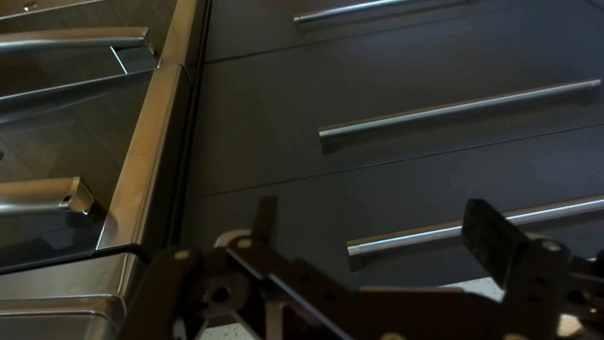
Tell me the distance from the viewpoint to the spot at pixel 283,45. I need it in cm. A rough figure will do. 63 centimetres
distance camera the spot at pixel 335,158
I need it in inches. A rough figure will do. 16 inches
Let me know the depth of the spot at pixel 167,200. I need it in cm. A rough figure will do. 37 centimetres
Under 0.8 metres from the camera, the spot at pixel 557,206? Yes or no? Yes
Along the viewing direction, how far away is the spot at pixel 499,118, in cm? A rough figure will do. 43 centimetres
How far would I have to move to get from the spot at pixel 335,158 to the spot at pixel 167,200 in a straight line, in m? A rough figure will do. 0.19 metres
